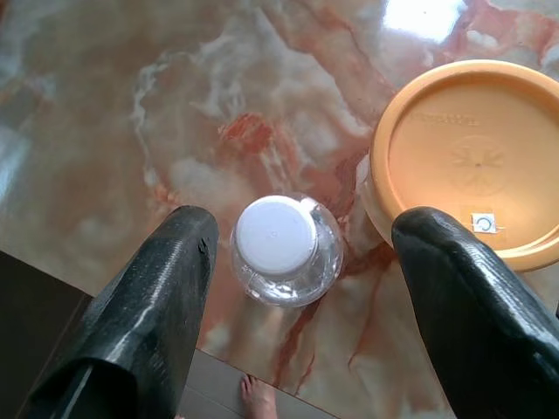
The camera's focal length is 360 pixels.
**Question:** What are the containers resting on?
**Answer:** A marble-patterned surface

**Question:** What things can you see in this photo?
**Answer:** A clear bottle with a white cap, a container with an orange lid, two black gripper fingers, a marbled surface, a tiled floor and part of a bare foot.

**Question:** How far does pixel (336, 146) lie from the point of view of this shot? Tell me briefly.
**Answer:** Somewhere near 259 mm.

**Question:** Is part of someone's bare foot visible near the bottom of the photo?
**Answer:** Yes, it is

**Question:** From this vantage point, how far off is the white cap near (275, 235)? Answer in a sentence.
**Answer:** I'd say 115 mm.

